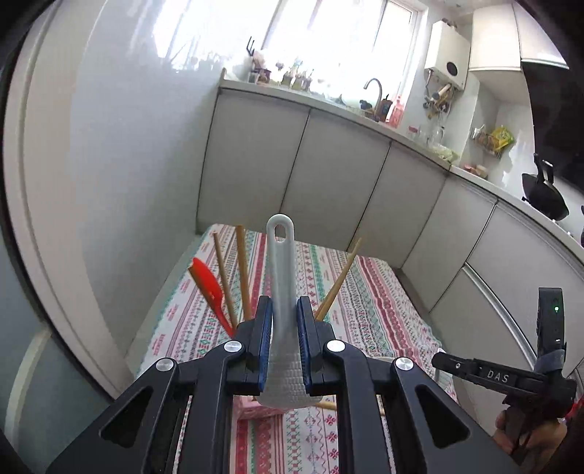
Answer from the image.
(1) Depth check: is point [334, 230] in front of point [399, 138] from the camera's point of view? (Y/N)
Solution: N
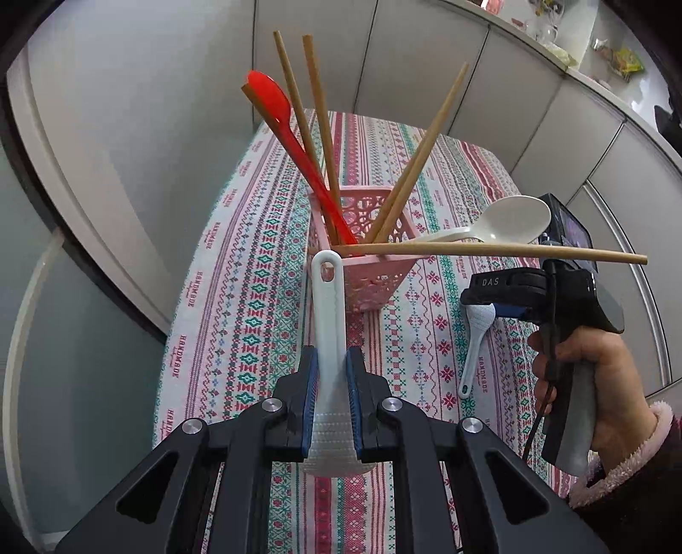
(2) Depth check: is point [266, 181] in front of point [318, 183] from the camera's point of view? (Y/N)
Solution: N
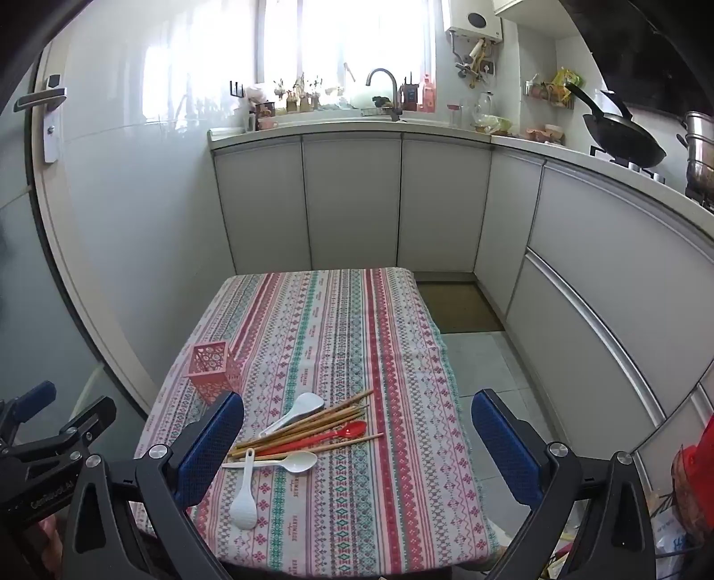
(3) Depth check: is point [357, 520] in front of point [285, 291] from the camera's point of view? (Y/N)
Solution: Y
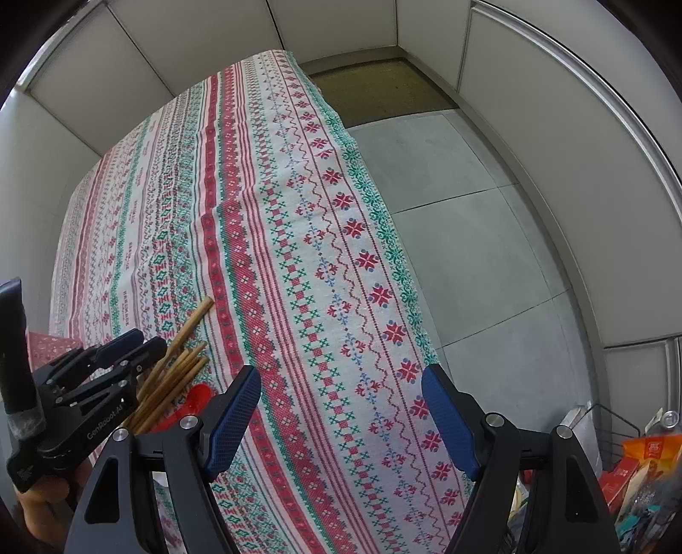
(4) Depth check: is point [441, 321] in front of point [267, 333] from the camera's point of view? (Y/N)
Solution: N
